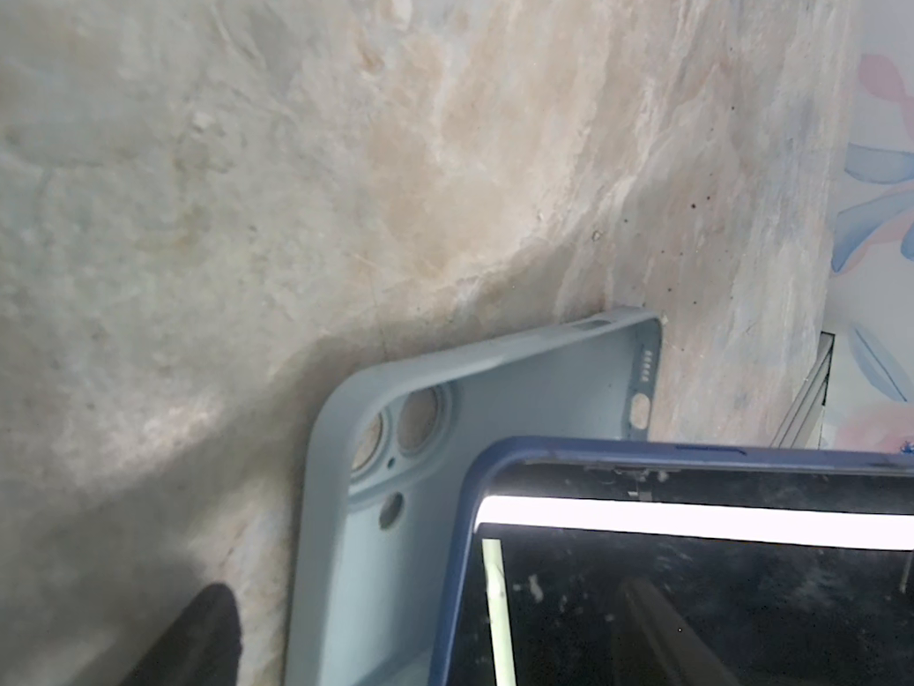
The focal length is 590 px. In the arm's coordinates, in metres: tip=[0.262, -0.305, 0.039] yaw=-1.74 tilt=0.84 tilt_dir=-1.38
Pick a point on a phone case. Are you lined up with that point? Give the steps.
Phone case: at (385, 574)
Where the gripper would land if lowered straight down: (342, 558)
Gap right in the picture ≈ 0.018 m
Gap up in the picture ≈ -0.016 m
Picture right, in the arm's axes = (cos(yaw), sin(yaw)) = (cos(-1.74), sin(-1.74)) = (-0.168, -0.986)
Picture up, in the arm's axes = (-sin(yaw), cos(yaw)) = (0.986, -0.168)
Move = gap right × picture right + gap up × picture up = 0.018 × (-0.168, -0.986) + (-0.016) × (0.986, -0.168) = (-0.019, -0.015) m
Goal = tip + move = (0.262, -0.305) + (-0.019, -0.015) = (0.243, -0.320) m
Length of the move = √((-0.019)² + (-0.015)²) = 0.024 m
Lined up (within 0.02 m)? 0.024 ≥ 0.02, so no
